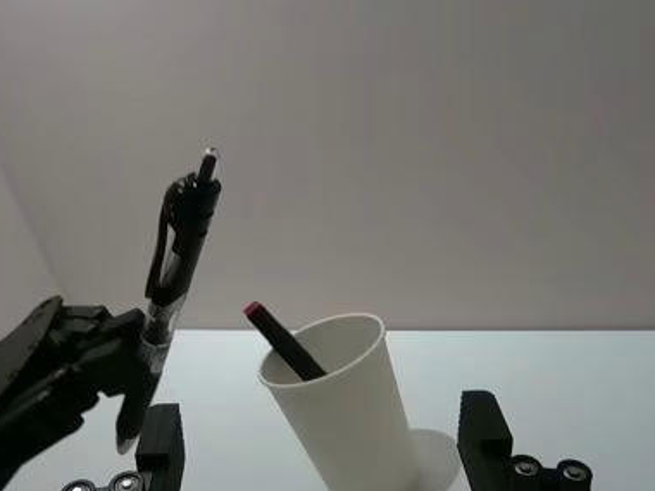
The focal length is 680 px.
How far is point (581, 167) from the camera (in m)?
0.501
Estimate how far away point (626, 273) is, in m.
0.518
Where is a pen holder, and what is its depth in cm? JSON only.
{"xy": [343, 416], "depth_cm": 41.7}
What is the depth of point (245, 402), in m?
0.656
